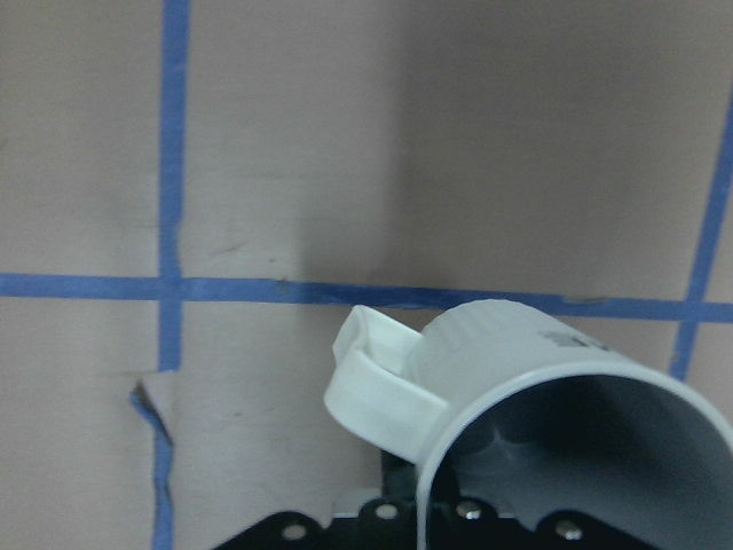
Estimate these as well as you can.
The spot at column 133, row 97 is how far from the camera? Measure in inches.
8 inches
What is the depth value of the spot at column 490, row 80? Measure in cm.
22 centimetres
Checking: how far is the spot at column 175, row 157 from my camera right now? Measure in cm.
22 centimetres
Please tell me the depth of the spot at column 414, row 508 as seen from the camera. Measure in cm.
12 centimetres
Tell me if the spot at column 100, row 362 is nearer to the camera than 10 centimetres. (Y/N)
N
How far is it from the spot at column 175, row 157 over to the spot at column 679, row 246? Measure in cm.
23 centimetres
